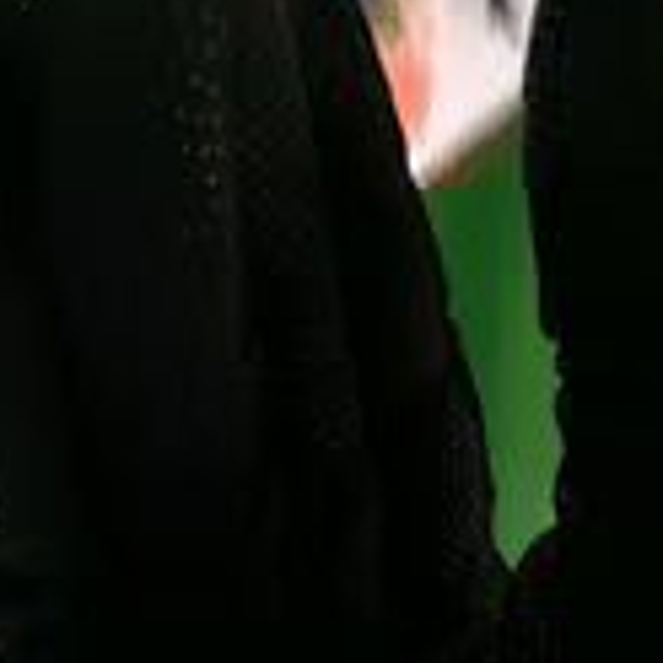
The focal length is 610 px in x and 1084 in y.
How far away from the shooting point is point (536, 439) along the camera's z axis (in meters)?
1.32

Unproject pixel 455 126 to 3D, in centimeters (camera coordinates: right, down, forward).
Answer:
(9.1, -8.5, 45.5)

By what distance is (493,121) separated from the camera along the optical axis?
485 mm

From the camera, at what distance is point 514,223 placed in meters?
1.34

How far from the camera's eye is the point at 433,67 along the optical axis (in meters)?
0.38

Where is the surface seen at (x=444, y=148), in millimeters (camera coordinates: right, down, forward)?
(88, -80, 478)

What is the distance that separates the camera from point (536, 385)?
4.319 ft

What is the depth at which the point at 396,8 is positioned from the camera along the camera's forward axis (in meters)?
0.31

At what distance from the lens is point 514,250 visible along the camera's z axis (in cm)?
133.6

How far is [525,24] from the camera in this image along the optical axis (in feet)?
1.29

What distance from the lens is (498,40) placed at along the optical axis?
1.286 ft
